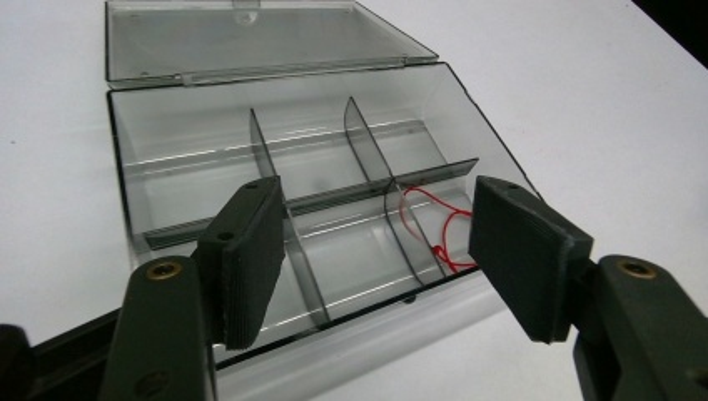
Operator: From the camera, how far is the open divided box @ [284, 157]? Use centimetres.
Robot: 20.7 cm
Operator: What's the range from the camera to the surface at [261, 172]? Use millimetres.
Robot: 197 mm
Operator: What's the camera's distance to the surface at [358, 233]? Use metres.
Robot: 0.194 m
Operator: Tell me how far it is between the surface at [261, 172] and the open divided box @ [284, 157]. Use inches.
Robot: 0.7 in
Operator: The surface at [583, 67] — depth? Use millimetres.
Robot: 346 mm
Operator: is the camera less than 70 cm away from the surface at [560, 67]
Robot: Yes
